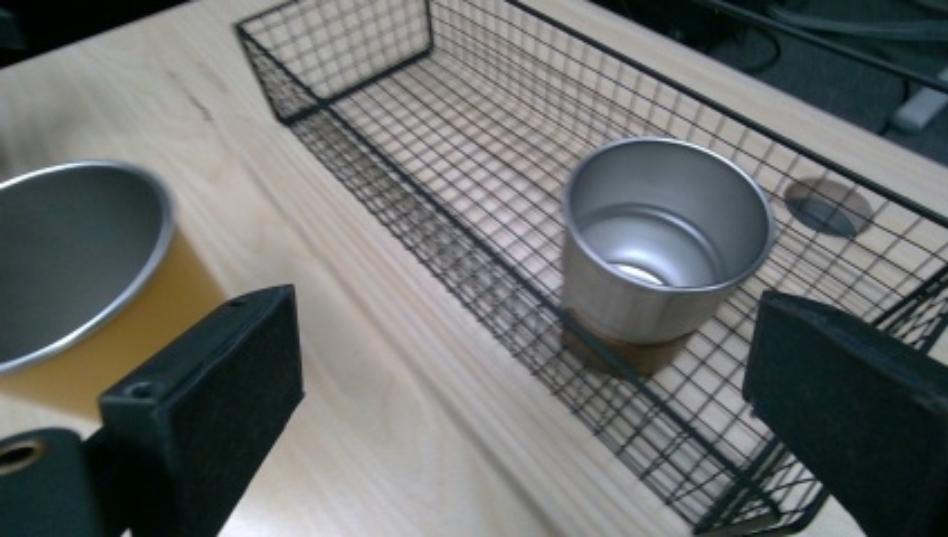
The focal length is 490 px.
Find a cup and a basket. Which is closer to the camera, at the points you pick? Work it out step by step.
Cup: pixel (667, 209), depth: about 22.8 cm
Basket: pixel (448, 99), depth: about 37.0 cm
Compare the depths: 22.8 < 37.0
Closer: cup
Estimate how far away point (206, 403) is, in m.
0.063
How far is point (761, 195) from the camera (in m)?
0.184
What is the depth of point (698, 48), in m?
1.510
